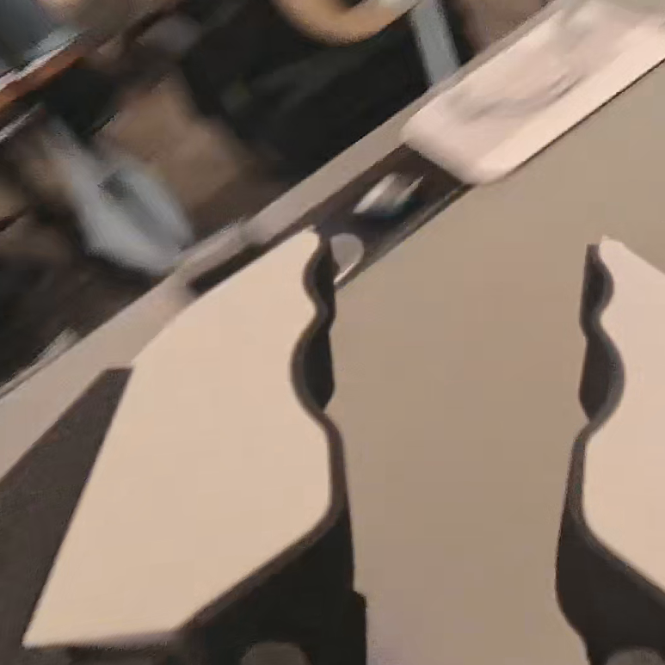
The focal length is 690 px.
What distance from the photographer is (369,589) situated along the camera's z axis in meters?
0.38

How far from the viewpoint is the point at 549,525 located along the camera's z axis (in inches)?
13.44

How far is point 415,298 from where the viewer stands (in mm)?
499

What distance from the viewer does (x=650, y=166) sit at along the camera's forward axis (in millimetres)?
460

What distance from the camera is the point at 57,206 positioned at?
6.689 ft

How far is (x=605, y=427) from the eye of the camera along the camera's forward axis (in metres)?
0.08
